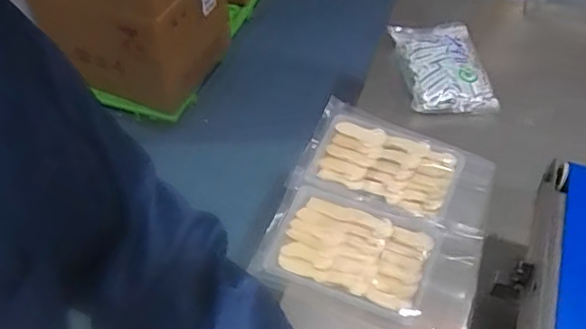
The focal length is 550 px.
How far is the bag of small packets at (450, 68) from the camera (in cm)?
97.4
